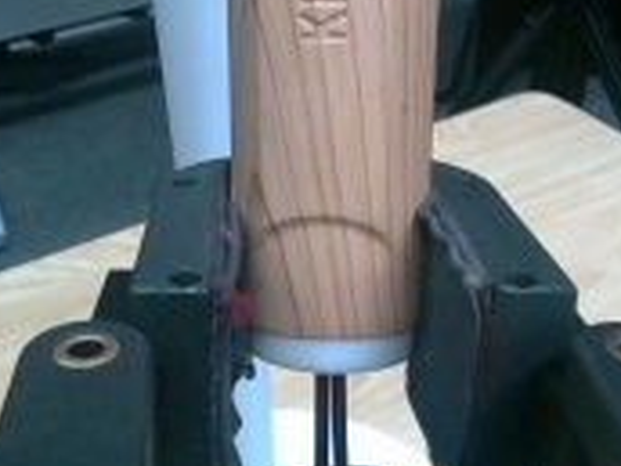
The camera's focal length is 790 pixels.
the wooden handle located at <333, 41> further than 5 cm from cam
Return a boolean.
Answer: True
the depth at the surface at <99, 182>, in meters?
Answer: Approximately 1.607 m.
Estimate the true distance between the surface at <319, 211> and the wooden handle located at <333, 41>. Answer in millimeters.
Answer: That's roughly 19 mm.
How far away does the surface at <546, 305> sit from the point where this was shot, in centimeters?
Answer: Roughly 7.7 cm.
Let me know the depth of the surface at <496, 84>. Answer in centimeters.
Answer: Estimated at 145.4 cm.
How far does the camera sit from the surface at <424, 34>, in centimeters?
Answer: Estimated at 9.1 cm.
